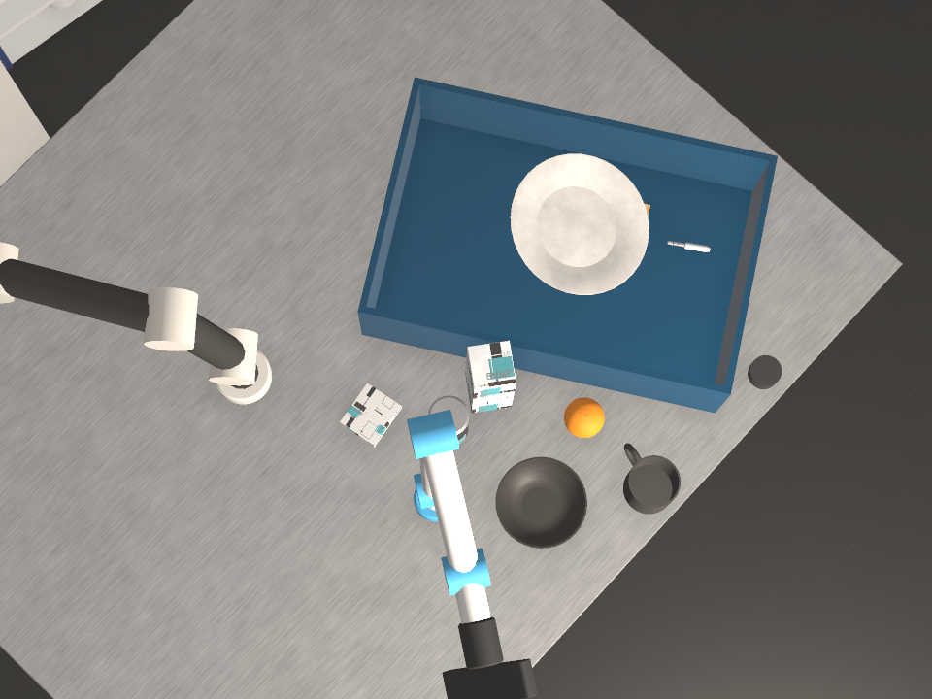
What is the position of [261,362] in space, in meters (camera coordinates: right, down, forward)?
(-0.335, 0.021, 3.072)

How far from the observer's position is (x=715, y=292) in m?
3.14

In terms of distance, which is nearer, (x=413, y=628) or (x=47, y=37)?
(x=413, y=628)

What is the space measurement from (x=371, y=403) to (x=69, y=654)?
0.63 metres

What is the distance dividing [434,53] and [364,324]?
51.6 cm

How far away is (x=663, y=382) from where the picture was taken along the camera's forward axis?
296.4 centimetres

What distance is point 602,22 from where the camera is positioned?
127.56 inches

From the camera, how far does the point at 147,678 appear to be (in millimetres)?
3000

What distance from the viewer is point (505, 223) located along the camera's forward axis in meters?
3.16

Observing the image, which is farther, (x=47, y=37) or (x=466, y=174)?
(x=47, y=37)

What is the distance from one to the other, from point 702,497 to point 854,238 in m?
0.87

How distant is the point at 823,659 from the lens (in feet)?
12.48

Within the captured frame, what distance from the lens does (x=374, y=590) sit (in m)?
3.03

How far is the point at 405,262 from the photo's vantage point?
123.77 inches

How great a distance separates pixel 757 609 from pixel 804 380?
0.49 meters

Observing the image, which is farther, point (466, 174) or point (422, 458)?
point (466, 174)

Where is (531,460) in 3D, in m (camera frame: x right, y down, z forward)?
(0.106, 0.180, 3.039)
